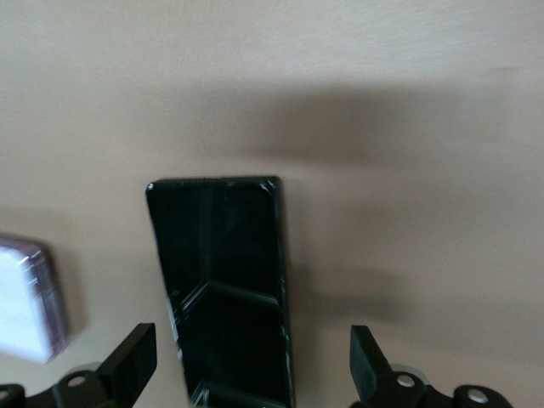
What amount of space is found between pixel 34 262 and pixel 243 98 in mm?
167

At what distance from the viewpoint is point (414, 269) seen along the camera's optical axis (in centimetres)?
16.3

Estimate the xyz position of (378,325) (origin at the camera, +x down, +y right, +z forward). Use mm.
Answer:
(65, 57, 179)

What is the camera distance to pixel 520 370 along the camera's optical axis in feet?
0.557

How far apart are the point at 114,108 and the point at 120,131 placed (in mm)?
12

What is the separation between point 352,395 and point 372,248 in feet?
0.332

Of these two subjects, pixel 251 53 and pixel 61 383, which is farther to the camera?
pixel 251 53

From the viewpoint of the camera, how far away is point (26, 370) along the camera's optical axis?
0.262 metres

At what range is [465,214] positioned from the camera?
0.149 metres

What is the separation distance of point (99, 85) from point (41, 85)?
35 millimetres

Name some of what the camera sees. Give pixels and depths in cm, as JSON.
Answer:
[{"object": "lengthwise slab", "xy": [226, 290], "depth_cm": 18.0}]

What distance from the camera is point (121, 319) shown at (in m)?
0.220

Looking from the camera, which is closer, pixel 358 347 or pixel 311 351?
pixel 358 347

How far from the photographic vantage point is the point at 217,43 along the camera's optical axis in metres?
0.145

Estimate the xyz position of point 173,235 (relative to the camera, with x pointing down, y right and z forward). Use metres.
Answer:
(0.015, -0.054, 0.176)

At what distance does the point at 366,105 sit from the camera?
0.142 metres

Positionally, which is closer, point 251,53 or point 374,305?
point 251,53

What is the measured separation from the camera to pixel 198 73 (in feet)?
0.497
